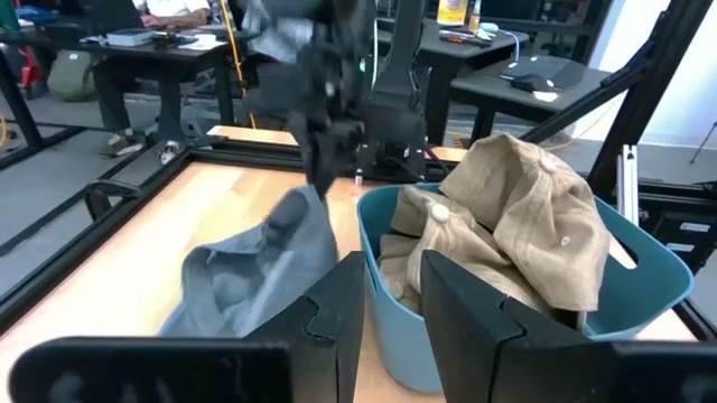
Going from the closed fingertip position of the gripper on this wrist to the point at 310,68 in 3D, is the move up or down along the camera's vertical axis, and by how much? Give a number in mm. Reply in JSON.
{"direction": "up", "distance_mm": 126}

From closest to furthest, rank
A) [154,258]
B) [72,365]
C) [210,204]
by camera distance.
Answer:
1. [72,365]
2. [154,258]
3. [210,204]

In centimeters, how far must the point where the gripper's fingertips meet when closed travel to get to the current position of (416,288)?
18.7

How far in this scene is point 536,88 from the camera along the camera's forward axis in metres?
1.017

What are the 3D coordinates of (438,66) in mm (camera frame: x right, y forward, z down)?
(241, 1138, -436)

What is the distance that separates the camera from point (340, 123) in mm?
331

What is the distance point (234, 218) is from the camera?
0.540m

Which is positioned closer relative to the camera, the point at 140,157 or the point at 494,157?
the point at 494,157

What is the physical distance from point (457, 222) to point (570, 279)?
95 millimetres

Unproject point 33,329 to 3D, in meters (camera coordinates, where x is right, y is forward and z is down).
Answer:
(-0.324, 0.354, 0.123)

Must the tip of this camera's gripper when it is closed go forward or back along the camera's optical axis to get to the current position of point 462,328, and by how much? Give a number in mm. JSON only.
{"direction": "back", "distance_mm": 36}

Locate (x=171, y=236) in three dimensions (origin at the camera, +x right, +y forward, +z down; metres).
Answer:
(-0.259, 0.492, 0.043)

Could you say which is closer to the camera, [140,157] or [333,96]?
[333,96]

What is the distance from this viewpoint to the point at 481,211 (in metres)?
0.385

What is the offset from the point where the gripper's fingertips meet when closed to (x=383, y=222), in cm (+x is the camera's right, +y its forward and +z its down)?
(1.5, 30.5, 0.0)

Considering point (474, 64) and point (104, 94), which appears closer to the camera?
point (474, 64)

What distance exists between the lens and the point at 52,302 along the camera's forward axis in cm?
38.3

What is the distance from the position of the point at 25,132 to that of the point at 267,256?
3092mm

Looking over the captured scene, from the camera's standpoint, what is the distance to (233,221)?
1.753ft

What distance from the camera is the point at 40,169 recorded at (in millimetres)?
2299

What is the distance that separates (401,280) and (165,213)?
39.4 centimetres

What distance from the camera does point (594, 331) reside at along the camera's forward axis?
0.397m

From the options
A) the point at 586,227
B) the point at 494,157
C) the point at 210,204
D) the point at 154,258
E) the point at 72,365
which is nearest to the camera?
the point at 72,365

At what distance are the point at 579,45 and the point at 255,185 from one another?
380.7cm

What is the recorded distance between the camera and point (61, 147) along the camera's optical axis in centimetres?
258.7

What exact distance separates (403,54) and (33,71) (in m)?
4.122

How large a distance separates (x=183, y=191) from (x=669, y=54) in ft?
2.464
